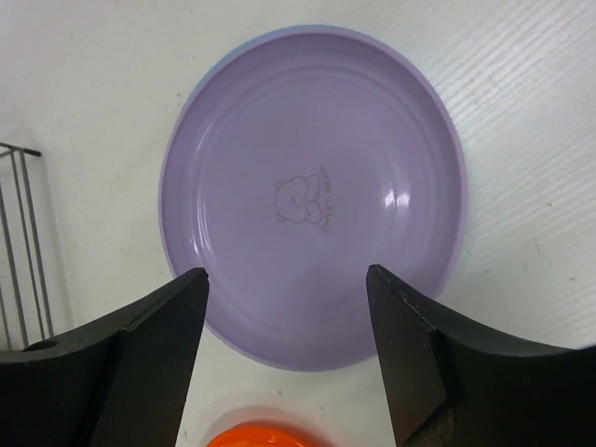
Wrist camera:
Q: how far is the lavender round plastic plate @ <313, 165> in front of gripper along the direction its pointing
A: 9.8 cm
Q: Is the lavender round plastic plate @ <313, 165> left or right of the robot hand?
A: right
